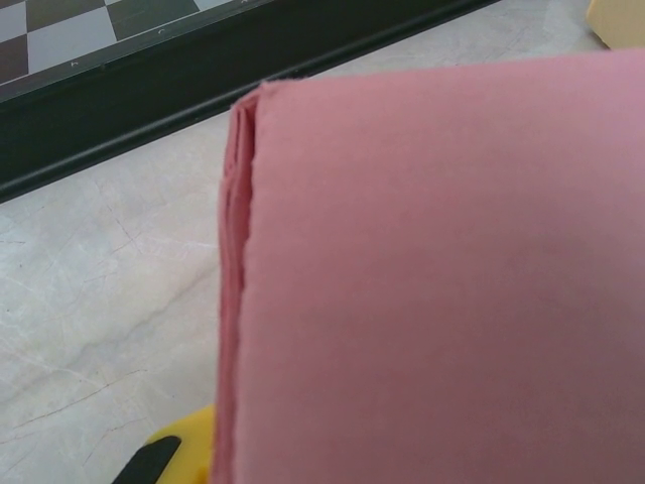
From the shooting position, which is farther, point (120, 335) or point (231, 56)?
point (231, 56)

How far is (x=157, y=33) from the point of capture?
6.86 inches

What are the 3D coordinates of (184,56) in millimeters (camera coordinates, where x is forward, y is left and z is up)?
(178, 60, 84)

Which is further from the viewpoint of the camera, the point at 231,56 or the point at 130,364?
the point at 231,56

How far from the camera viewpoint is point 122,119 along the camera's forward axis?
0.19m

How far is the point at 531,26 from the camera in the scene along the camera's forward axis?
20.6 cm

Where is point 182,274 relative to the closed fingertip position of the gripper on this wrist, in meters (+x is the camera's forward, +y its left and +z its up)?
(0.059, 0.052, 0.023)

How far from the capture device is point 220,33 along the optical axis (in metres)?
0.18

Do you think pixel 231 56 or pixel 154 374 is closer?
pixel 154 374

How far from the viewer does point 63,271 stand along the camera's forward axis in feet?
0.52

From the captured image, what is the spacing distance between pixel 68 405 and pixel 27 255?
0.243 ft

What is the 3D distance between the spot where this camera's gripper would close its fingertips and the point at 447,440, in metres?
0.04

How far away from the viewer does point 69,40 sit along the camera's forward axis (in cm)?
18.2

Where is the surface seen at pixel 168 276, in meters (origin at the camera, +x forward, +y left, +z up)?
(0.152, 0.057, -0.013)

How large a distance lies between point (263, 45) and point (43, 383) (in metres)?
0.17

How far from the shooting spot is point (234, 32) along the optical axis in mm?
179

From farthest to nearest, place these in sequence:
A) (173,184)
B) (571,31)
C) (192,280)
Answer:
1. (571,31)
2. (173,184)
3. (192,280)

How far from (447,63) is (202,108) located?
0.13 m

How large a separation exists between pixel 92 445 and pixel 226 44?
0.17 metres

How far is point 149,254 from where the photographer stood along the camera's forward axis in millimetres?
159

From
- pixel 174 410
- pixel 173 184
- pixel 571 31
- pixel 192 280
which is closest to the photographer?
pixel 174 410

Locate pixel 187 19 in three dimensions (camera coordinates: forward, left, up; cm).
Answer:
(17.7, 5.8, 10.1)

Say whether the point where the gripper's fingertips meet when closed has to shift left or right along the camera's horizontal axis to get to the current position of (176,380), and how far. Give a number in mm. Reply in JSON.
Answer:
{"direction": "left", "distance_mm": 47}

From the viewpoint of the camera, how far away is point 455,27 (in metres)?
0.21

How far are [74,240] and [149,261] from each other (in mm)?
40

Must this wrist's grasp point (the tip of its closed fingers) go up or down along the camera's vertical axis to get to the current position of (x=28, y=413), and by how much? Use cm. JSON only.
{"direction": "down", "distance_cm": 2.1}

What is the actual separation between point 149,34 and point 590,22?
0.685ft
